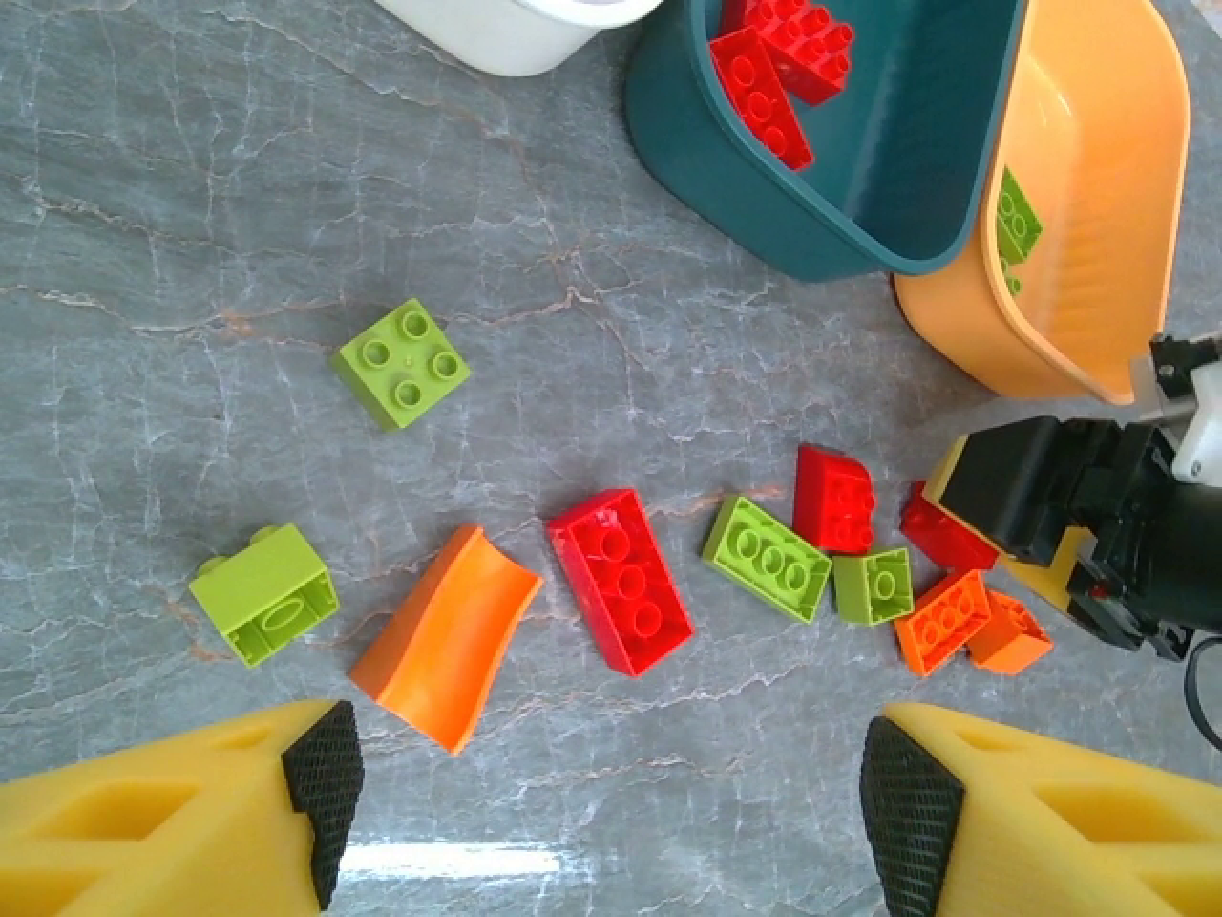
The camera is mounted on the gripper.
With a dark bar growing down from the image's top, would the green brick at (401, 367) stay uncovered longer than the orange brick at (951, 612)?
no
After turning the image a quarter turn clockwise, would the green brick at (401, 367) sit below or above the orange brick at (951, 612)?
above
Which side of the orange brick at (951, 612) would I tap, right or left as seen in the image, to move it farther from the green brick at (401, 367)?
left
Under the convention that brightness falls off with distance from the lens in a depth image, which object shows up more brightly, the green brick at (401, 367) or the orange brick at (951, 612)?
the green brick
